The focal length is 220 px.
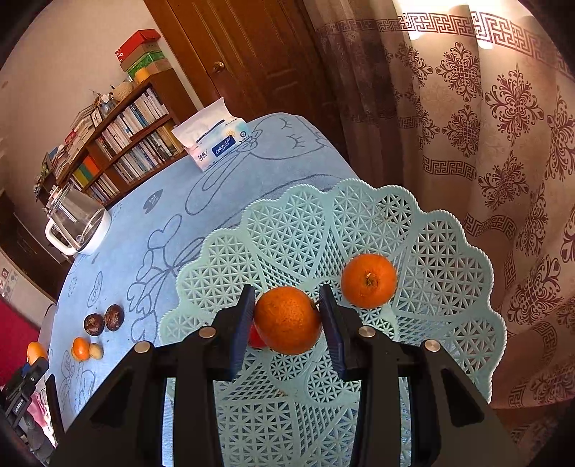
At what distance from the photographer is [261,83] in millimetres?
1035

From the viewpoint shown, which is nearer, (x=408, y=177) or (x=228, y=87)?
(x=408, y=177)

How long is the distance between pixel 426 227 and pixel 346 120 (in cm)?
95.8

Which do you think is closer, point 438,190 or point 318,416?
point 318,416

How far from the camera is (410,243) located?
141mm

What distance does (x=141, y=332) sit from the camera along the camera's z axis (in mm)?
208

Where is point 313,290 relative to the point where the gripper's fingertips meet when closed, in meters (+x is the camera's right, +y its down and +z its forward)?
(0.022, 0.008, 0.044)

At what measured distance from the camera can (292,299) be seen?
11.4cm

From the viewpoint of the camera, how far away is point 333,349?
0.082 meters

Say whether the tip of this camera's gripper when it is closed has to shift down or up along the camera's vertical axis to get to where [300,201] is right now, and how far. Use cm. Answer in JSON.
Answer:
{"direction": "up", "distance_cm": 6.4}

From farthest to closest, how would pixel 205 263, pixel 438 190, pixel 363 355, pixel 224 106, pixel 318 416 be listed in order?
pixel 438 190 → pixel 224 106 → pixel 205 263 → pixel 318 416 → pixel 363 355

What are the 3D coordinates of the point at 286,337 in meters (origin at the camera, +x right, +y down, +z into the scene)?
(0.001, 0.053, 0.106)

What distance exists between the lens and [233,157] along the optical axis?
15.03 inches

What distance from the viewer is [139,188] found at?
515 mm

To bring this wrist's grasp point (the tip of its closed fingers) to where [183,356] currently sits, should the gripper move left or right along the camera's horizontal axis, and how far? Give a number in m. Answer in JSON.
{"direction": "left", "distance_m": 0.037}

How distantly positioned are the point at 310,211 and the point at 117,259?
0.387 meters

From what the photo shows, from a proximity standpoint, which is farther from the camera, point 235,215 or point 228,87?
point 228,87

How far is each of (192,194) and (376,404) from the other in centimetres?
37.6

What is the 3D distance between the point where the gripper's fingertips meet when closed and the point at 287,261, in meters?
0.059

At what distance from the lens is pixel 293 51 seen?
87.8 centimetres

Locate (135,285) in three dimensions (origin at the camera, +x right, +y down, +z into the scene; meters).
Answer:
(-0.224, 0.074, 0.269)

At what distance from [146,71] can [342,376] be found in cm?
137.2

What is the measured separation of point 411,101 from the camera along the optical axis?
0.591 meters

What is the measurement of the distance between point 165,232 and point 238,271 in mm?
205

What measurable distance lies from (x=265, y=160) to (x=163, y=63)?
120.5cm

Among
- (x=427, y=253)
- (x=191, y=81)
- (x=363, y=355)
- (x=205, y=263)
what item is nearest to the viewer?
(x=363, y=355)

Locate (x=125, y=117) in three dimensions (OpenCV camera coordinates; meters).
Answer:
(-1.001, -0.741, 0.967)
